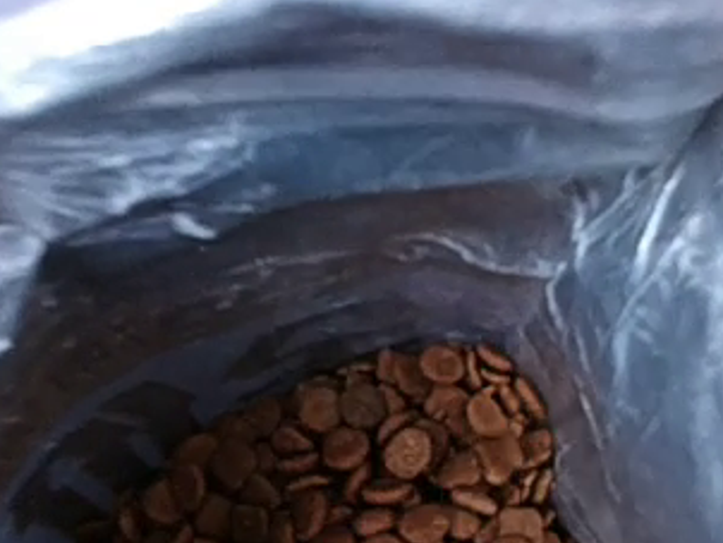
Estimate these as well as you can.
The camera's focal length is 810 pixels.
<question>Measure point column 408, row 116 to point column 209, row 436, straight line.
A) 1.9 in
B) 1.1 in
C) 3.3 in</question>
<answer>C</answer>
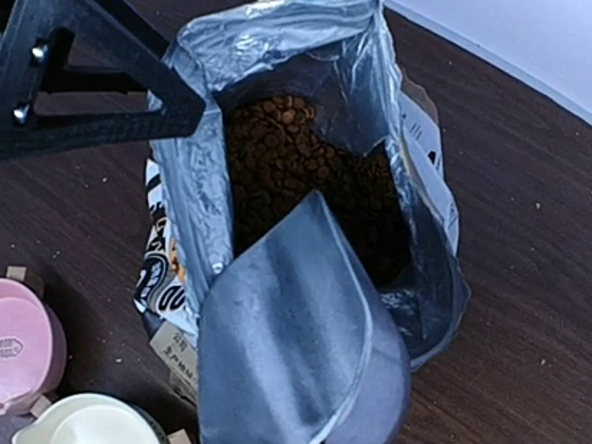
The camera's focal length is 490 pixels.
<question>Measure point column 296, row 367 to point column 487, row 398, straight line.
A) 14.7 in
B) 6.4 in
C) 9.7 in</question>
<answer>A</answer>
